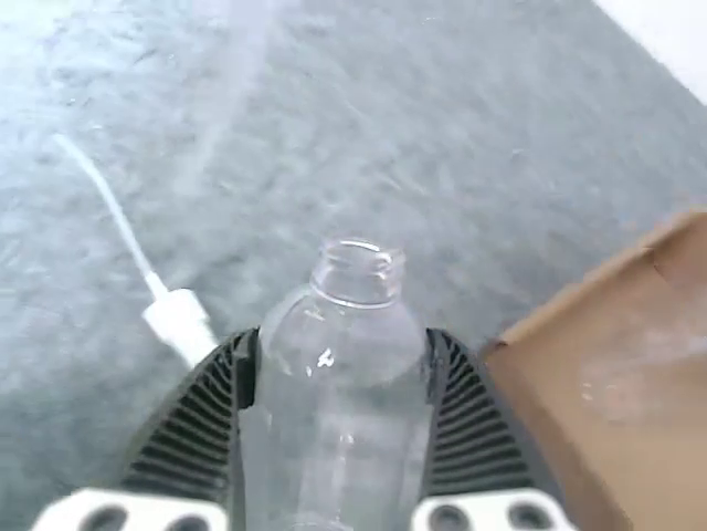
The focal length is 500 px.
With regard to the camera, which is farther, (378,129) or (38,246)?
(378,129)

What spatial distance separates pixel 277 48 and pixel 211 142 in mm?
88

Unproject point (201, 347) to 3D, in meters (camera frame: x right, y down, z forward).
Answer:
(-0.079, 0.039, 0.243)

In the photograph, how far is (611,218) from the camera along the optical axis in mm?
324

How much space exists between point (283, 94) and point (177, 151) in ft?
0.250

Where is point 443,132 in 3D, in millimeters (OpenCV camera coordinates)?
(52, -88, 327)

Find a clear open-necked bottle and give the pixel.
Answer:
(337, 387)

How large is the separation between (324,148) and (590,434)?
0.720ft

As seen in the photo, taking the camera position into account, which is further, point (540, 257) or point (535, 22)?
point (535, 22)

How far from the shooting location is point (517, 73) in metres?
0.367

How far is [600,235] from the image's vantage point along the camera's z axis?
12.45 inches

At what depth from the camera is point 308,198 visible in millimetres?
287

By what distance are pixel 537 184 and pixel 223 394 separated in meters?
0.272

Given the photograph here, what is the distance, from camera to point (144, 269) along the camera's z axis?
25.4 cm

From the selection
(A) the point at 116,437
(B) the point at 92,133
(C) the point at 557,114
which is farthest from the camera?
(C) the point at 557,114

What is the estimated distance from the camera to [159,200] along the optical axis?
0.270 metres

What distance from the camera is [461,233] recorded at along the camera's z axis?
297mm

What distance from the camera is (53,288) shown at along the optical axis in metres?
0.243
